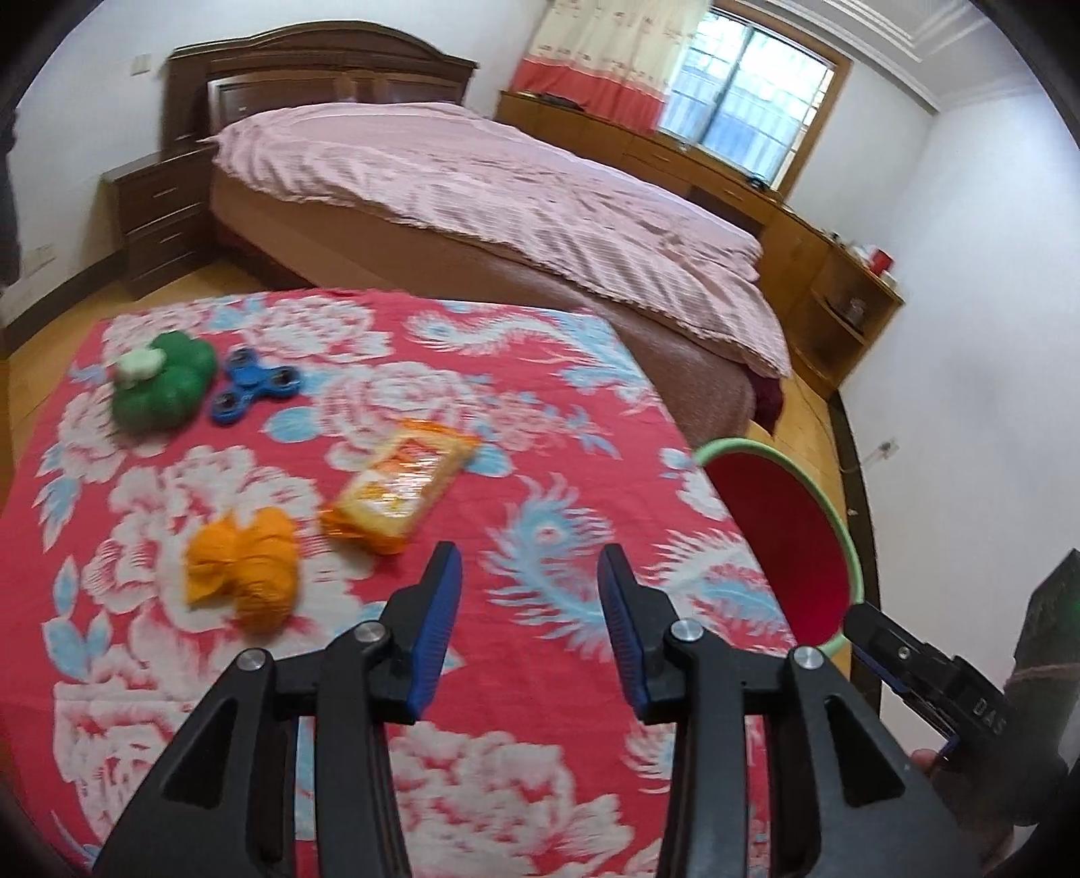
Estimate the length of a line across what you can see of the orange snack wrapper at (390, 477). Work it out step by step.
Real size ≈ 4.2 cm
Edges: (368, 461), (430, 507)
Size in pixels = √((430 − 368)² + (507 − 461)²) = 77 px
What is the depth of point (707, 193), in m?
2.325
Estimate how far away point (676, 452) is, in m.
0.331
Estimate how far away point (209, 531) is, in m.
0.157
